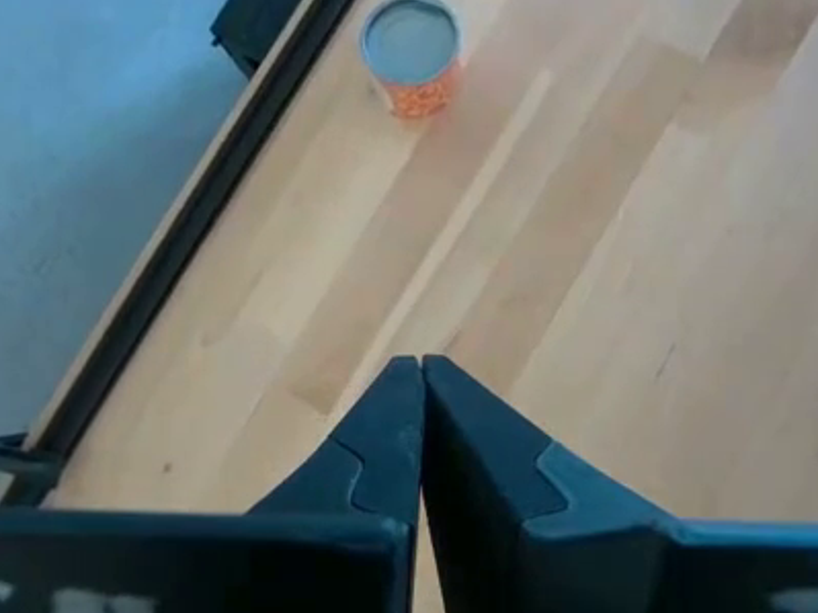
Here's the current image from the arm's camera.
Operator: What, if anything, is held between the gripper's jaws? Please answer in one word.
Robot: Nothing
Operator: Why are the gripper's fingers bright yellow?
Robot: The gripper's fingers are not bright yellow; they are dark, appearing black or bluish.
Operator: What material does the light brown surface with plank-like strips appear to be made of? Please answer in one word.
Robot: Wood
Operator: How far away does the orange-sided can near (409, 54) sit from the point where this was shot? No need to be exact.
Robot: Around 17 inches.
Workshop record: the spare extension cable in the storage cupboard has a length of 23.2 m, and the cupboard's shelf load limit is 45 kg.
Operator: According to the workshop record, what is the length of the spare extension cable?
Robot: 23.2 m
